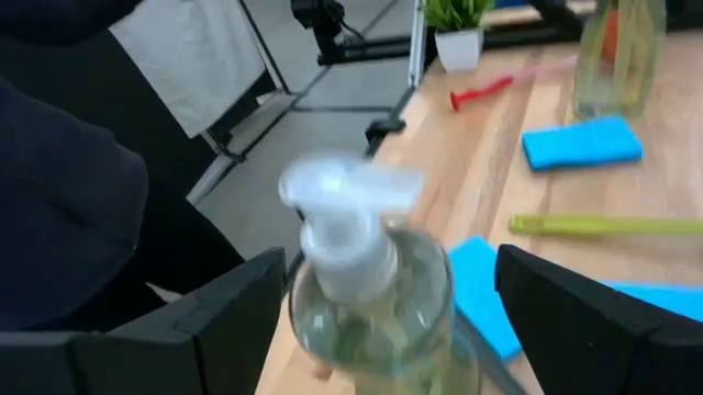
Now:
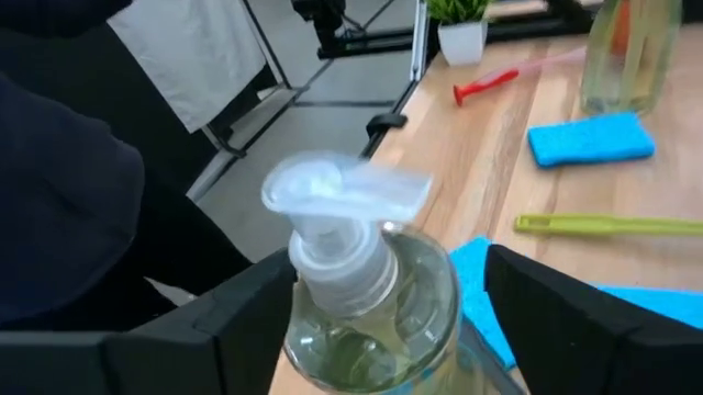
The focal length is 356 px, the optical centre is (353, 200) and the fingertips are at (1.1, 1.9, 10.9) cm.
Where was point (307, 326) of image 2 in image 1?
[317, 310]
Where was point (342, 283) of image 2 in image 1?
[347, 271]
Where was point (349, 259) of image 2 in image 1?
[354, 249]
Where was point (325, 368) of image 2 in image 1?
[334, 347]
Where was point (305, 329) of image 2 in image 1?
[316, 313]
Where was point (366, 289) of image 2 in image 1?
[369, 277]
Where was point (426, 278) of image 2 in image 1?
[422, 269]
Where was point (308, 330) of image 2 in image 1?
[318, 314]
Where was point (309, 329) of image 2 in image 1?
[319, 313]
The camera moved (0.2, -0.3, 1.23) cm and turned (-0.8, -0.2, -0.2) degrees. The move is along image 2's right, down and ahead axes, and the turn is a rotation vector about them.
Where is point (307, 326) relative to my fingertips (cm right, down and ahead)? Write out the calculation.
In image 1: (317, 310)
Lens distortion: small
Without the rotation = (317, 310) rotated by (0.8, 0.2, 0.2) degrees = (318, 304)
Disparity in y = 304 − 326 = -22 px
Pixels from centre = 304 − 200 = 104 px
Depth = (focal length × move down − pixels from centre × move ahead) ÷ disparity = (356 × (-0.3) − 104 × 1.23) ÷ (-22) = (-106.8 − 127.92) ÷ (-22) = -234.72 ÷ (-22) = 10.7 cm
Right of the camera = (x − centre x) × depth ÷ focal length = (307 − 353) × 10.7 ÷ 356 = -1.4 cm
Down from the camera = (y − centre y) × depth ÷ focal length = (326 − 200) × 10.7 ÷ 356 = 3.8 cm
From the fingertips = (right, down, depth) − fingertips = (-1.4, 3.8, 10.7) − (1.1, 1.9, 10.9) = (-2.5, 1.9, -0.2) cm
Would the fingertips close on that exact spot? maybe
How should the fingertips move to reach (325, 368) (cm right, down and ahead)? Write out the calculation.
In image 1: (334, 347)
Lens distortion: small
Without the rotation = (334, 347) rotated by (0.8, 0.2, 0.2) degrees = (335, 341)
Disparity in y = 341 − 368 = -27 px
Pixels from centre = 341 − 200 = 141 px
Depth = (focal length × move down − pixels from centre × move ahead) ÷ disparity = (356 × (-0.3) − 141 × 1.23) ÷ (-27) = (-106.8 − 173.43) ÷ (-27) = -280.23 ÷ (-27) = 10.4 cm
Right of the camera = (x − centre x) × depth ÷ focal length = (325 − 353) × 10.4 ÷ 356 = -0.8 cm
Down from the camera = (y − centre y) × depth ÷ focal length = (368 − 200) × 10.4 ÷ 356 = 4.9 cm
From the fingertips = (right, down, depth) − fingertips = (-0.8, 4.9, 10.4) − (1.1, 1.9, 10.9) = (-1.9, 3.0, -0.5) cm
Would the fingertips close on that exact spot? no
